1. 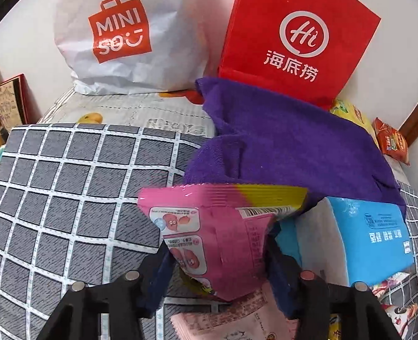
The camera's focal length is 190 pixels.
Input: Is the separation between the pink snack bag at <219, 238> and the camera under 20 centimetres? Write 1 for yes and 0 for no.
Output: 1
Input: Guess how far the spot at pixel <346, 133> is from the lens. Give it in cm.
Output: 31.0 centimetres
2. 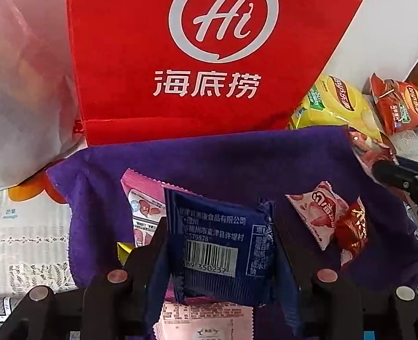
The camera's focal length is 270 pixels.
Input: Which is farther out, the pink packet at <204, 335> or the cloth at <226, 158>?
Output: the cloth
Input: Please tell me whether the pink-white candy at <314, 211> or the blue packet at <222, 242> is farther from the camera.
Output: the pink-white candy
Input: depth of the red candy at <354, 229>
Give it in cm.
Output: 23.4 centimetres
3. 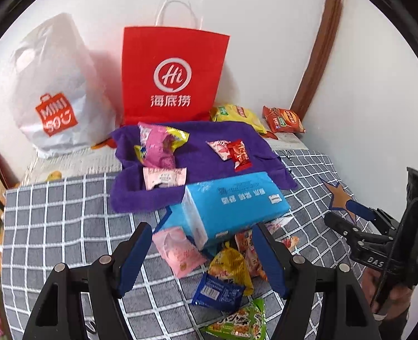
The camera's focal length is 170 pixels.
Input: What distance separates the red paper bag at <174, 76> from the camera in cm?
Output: 33.8 centimetres
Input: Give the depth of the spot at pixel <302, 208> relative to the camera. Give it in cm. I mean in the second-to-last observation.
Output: 25.9 centimetres
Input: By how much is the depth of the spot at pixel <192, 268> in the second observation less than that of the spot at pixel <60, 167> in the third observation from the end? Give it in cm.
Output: 5.9 centimetres
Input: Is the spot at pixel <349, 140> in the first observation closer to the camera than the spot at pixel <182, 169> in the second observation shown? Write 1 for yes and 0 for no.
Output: 0
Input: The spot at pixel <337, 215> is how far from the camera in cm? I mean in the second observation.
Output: 25.9 centimetres
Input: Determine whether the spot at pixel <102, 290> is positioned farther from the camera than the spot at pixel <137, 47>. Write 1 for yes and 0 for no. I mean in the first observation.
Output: 0
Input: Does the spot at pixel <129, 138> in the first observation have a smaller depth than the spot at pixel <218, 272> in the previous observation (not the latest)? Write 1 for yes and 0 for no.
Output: 0
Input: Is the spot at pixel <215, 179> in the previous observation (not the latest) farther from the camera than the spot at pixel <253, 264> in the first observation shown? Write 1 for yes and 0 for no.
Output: 1
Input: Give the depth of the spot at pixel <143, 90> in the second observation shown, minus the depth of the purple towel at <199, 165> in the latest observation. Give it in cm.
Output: -14.0 centimetres
